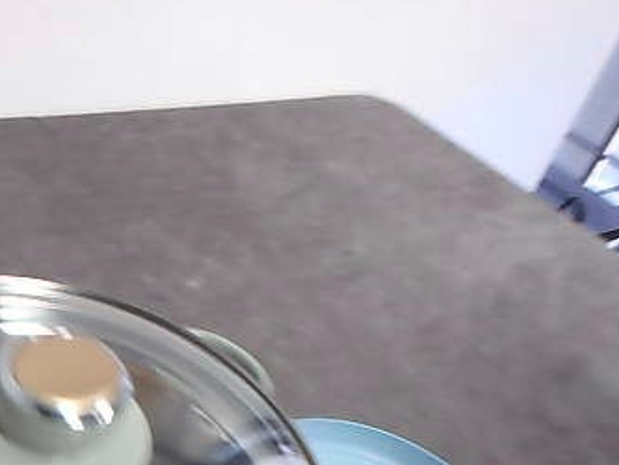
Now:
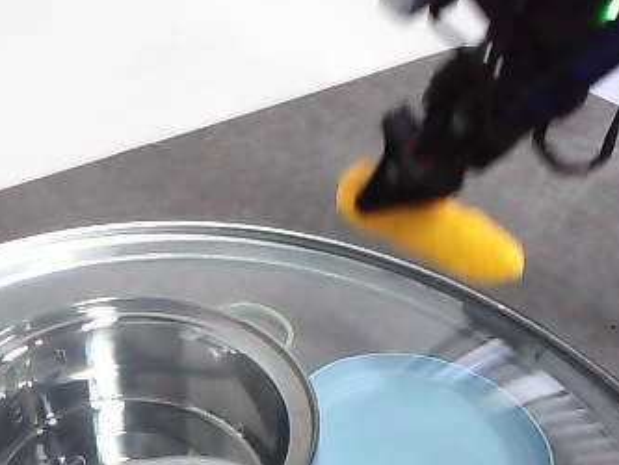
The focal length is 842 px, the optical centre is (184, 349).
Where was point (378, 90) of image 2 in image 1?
[289, 118]
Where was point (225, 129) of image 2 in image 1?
[123, 121]
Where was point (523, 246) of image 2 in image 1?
[454, 320]
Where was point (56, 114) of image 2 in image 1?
out of view
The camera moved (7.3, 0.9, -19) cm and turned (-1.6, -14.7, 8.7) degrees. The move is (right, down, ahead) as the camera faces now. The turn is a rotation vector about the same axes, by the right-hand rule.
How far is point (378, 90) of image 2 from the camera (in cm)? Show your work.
Match in image 1: (289, 118)
Lens distortion: small
Without the rotation = (289, 118) rotated by (1.6, 14.7, -8.7) degrees = (480, 46)
Disparity in x = 480 - 378 = 102 px
Pixels from centre = 480 - 184 = 296 px
Depth = (focal length * move right - pixels from centre * move ahead) / disparity = (842 * 7.3 - 296 * (-19)) / 102 = (6146.6 - (-5624)) / 102 = 11770.6 / 102 = 115.4 cm
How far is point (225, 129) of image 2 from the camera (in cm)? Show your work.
Match in image 1: (123, 121)
Lens distortion: small
Without the rotation = (123, 121) rotated by (1.6, 14.7, -8.7) degrees = (304, 89)
Disparity in x = 304 - 225 = 79 px
Pixels from centre = 304 - 184 = 120 px
Depth = (focal length * move right - pixels from centre * move ahead) / disparity = (842 * 7.3 - 120 * (-19)) / 79 = (6146.6 - (-2280)) / 79 = 8426.6 / 79 = 106.7 cm
